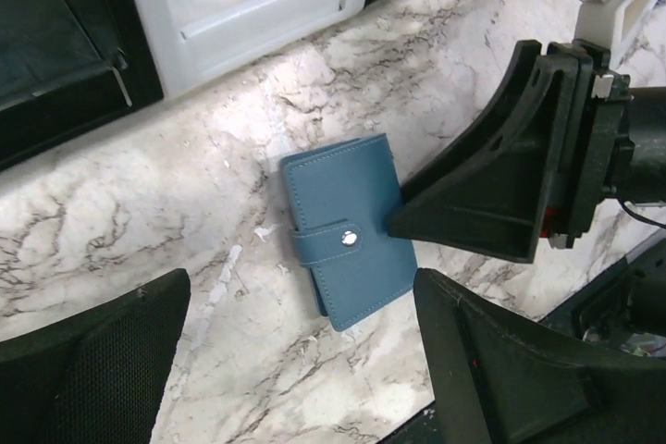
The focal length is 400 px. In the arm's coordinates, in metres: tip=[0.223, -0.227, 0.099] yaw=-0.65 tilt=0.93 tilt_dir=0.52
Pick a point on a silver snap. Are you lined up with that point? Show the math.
Silver snap: at (348, 238)
Spot straight below the gripper: (232, 253)
Error right in the picture: about 0.062 m
Error up in the picture: about 0.007 m
Picture right, in the arm's axes = (cos(yaw), sin(yaw)) = (cos(-0.65), sin(-0.65)) = (0.796, -0.605)
Picture up, in the arm's axes = (-sin(yaw), cos(yaw)) = (0.605, 0.796)
Move = error right * picture right + error up * picture up = 0.062 * (0.796, -0.605) + 0.007 * (0.605, 0.796) = (0.054, -0.032) m
Target = tip + move = (0.223, -0.227) + (0.054, -0.032) = (0.277, -0.259) m
Length of the move = sqrt(0.054^2 + (-0.032)^2) = 0.063 m
Lined up (within 0.02 m)? 0.063 >= 0.02, so no
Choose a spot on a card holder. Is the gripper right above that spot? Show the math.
Card holder: at (340, 176)
Spot straight below the gripper: (232, 253)
Error right in the picture: about 0.059 m
Error up in the picture: about 0.043 m
Picture right, in the arm's axes = (cos(yaw), sin(yaw)) = (cos(-0.65), sin(-0.65)) = (0.796, -0.605)
Picture up, in the arm's axes = (-sin(yaw), cos(yaw)) = (0.605, 0.796)
Move = error right * picture right + error up * picture up = 0.059 * (0.796, -0.605) + 0.043 * (0.605, 0.796) = (0.073, -0.001) m
Target = tip + move = (0.223, -0.227) + (0.073, -0.001) = (0.296, -0.228) m
Length of the move = sqrt(0.073^2 + (-0.001)^2) = 0.073 m
Lined up (within 0.02 m)? 0.073 >= 0.02, so no
